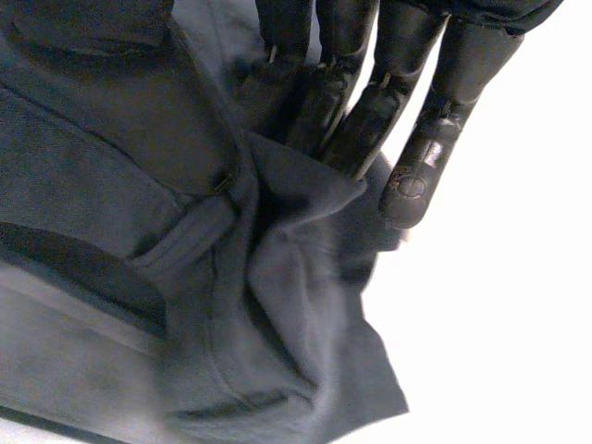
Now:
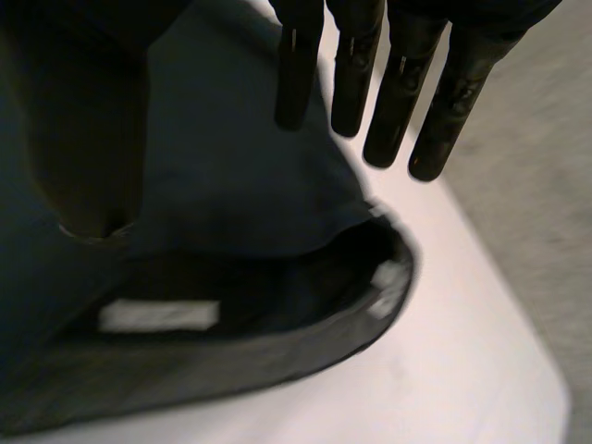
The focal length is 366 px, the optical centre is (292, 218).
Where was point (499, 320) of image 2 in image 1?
out of view
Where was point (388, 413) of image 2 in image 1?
out of view
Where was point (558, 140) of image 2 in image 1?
out of view
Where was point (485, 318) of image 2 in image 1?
out of view
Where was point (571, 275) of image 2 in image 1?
out of view
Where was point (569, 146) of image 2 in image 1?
out of view
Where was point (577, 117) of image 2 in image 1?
out of view
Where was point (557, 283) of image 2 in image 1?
out of view
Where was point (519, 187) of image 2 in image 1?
out of view
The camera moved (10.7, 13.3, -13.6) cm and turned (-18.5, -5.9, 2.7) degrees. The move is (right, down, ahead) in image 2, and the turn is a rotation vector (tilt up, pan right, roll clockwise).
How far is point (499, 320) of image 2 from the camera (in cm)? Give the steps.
In image 1: out of view, so can't triangulate
Depth ≈ 55.7 cm
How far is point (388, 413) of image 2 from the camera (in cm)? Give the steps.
In image 1: out of view, so can't triangulate
Depth ≈ 33.3 cm
